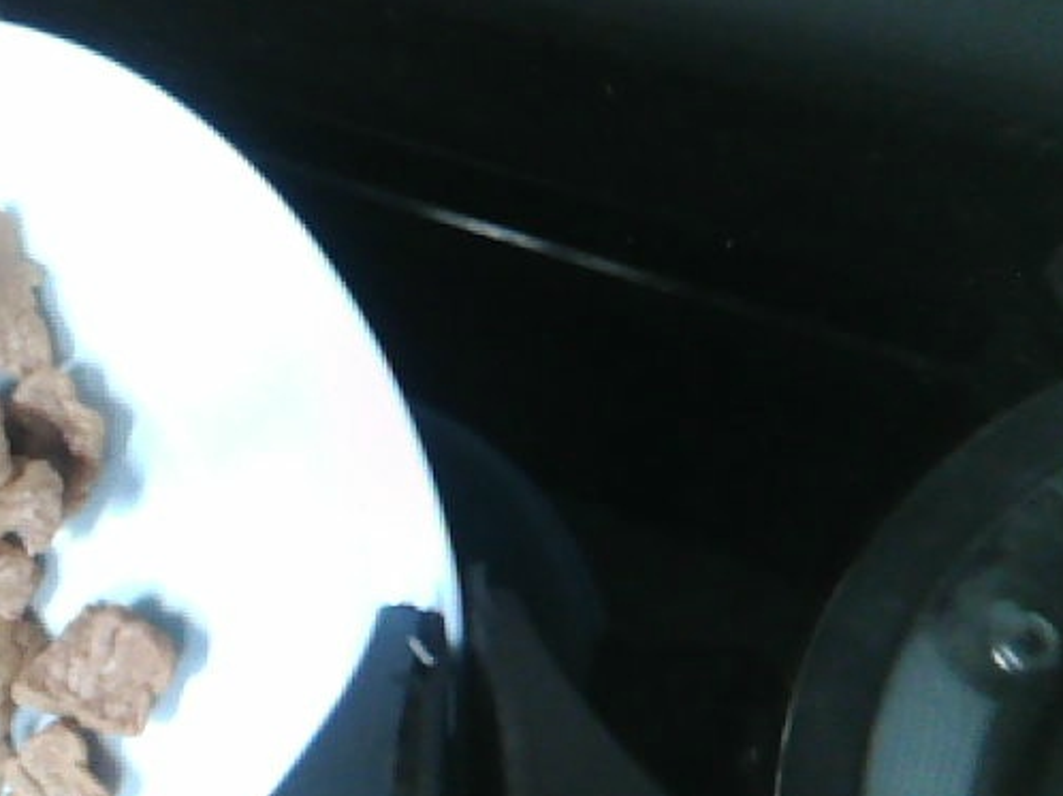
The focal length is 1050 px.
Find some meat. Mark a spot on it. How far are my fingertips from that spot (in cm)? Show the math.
Where the fingertips would meet: pixel (459, 681), depth ~ 11.7 cm
Meat: pixel (105, 673), depth ~ 13.7 cm
Forward = object depth - fingertip depth = 13.7 - 11.7 = 2.0 cm
Right of the fingertips ~ -4.5 cm
Down from the fingertips ~ 0.4 cm
Total distance = sqrt(forward**2 + right**2 + down**2) = sqrt(2.0**2 + (-4.5)**2 + 0.4**2) = 4.9 cm
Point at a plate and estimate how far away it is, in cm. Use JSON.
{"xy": [261, 513], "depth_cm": 13.3}
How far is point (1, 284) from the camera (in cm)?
14.3
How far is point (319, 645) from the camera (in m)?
0.13
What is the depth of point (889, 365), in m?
0.20
